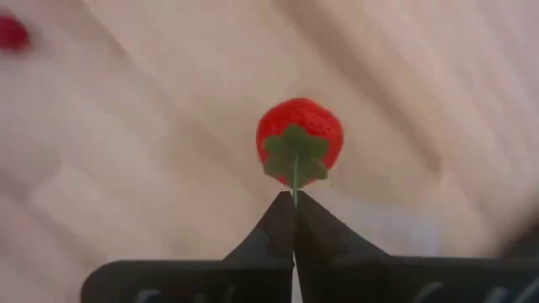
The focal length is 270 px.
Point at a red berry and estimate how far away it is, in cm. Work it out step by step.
Pixel: (13, 33)
Edge pixels: (14, 17), (14, 50)
Span in the image = 50 - 17 = 33 px
Actual span ≈ 2.2 cm
Depth = focal length · actual span / span in the image = 270 · 2.2 / 33 = 18.0 cm
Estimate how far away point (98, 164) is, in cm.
21.3
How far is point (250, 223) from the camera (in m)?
0.241
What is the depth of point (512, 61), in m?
0.257
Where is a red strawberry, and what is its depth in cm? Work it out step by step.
Pixel: (300, 130)
Edge pixels: (260, 120), (334, 163)
Span in the image = √((334 - 260)² + (163 - 120)²) = 86 px
Actual span ≈ 4.0 cm
Depth = focal length · actual span / span in the image = 270 · 4.0 / 86 = 12.6 cm
